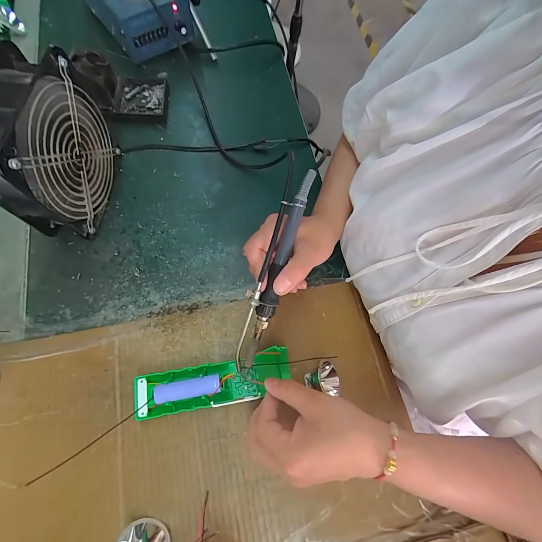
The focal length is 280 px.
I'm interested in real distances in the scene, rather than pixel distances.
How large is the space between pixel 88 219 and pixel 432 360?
387 mm

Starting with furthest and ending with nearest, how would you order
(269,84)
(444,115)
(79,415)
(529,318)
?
(269,84)
(79,415)
(444,115)
(529,318)

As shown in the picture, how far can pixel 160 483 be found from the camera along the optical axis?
0.279m

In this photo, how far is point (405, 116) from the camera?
216mm

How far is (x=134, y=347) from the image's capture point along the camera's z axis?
0.315m

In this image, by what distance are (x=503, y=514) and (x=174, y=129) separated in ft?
1.754

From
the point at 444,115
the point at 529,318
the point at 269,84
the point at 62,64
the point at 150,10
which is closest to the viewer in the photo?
the point at 529,318

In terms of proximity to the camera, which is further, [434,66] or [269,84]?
[269,84]

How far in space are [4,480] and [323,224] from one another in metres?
0.388

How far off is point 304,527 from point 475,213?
1.032ft

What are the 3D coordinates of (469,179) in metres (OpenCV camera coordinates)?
(0.139, -0.064, 0.198)

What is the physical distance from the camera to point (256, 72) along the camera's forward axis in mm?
467

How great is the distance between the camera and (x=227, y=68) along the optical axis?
448 millimetres

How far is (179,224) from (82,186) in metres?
0.111

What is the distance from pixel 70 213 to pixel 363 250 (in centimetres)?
31.2

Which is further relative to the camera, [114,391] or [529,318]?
[114,391]

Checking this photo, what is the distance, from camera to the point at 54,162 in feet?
0.880

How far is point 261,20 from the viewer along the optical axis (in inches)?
20.86

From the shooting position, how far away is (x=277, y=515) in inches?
10.76

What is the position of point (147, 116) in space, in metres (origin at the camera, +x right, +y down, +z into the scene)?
(-0.174, -0.219, 0.402)

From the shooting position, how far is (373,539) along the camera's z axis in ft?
0.877

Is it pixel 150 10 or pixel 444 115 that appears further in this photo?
pixel 150 10

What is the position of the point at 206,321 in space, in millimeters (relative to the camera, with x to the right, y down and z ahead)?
(-75, 59, 332)
